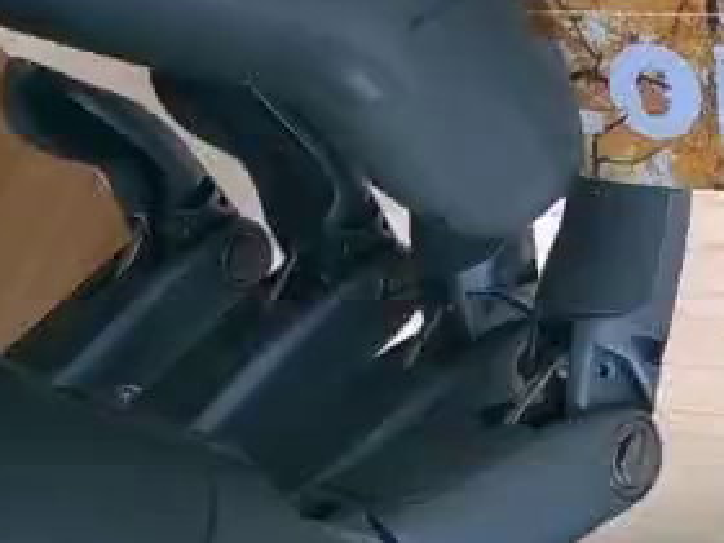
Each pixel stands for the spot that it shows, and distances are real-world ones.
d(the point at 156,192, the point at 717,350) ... 5.1in
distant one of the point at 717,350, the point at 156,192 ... the point at 717,350
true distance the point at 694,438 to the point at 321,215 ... 6.0in
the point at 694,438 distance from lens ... 10.7in
